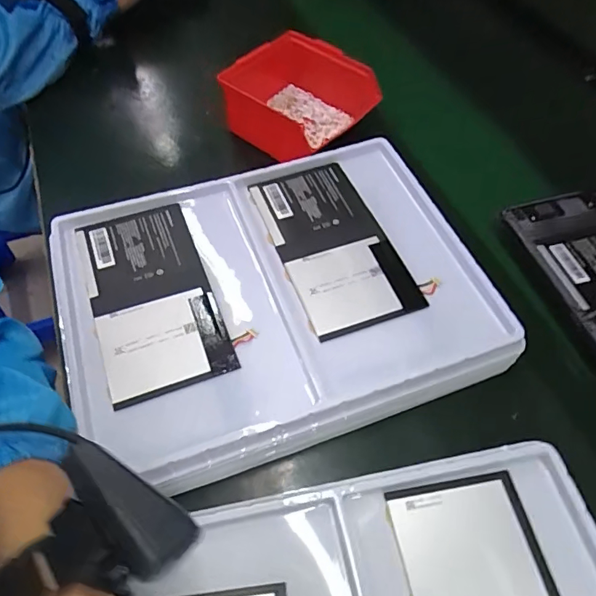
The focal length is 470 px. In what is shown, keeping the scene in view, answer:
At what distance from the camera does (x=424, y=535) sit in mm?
309

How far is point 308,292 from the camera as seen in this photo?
1.216ft

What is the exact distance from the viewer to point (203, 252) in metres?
0.39

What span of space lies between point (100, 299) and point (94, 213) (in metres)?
0.09

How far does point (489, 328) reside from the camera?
1.140ft

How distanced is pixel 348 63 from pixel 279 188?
0.18 m

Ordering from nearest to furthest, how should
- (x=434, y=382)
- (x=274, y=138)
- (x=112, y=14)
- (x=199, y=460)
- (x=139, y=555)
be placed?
(x=139, y=555), (x=199, y=460), (x=434, y=382), (x=274, y=138), (x=112, y=14)

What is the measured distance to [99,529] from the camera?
0.652 ft

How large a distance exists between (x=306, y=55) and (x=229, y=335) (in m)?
0.35

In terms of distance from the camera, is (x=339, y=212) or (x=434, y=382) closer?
(x=434, y=382)

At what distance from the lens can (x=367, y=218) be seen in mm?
411

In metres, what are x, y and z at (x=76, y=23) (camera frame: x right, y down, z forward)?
(-0.284, -0.350, 0.595)

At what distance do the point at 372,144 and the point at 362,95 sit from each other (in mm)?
97

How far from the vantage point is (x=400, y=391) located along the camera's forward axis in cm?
33.0

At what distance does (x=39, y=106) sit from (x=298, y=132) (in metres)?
0.42

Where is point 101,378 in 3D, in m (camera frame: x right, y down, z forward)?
(-0.140, 0.058, 0.325)

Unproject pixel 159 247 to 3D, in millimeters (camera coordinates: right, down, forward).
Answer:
(-118, -43, 391)

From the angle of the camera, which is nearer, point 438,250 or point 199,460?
point 199,460

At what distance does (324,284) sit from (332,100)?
28.2 centimetres

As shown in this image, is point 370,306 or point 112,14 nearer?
point 370,306

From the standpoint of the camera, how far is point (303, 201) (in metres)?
0.42

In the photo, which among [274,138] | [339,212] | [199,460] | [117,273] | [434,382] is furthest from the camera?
[274,138]

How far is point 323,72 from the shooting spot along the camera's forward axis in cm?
53.3
